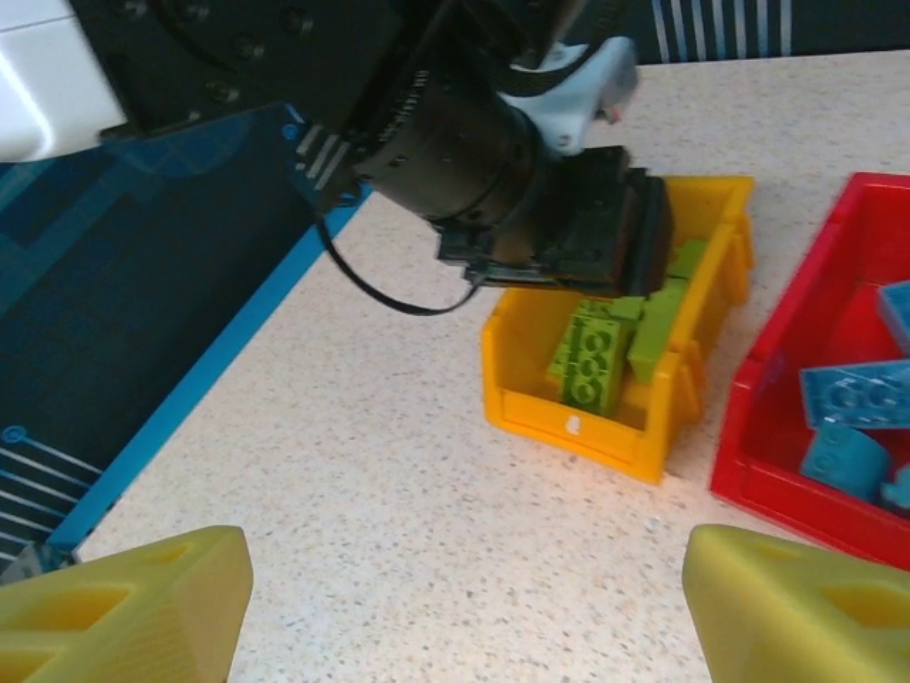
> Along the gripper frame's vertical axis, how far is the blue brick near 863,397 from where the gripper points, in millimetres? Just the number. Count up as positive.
-70
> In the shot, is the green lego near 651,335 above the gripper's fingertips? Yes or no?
yes
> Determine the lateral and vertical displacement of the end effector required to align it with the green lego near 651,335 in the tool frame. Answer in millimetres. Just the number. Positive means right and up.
[117, -72]
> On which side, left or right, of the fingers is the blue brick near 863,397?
right
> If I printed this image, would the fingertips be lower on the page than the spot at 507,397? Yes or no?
yes
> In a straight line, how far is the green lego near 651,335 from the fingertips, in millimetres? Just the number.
279
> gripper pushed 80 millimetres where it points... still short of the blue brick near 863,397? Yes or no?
yes
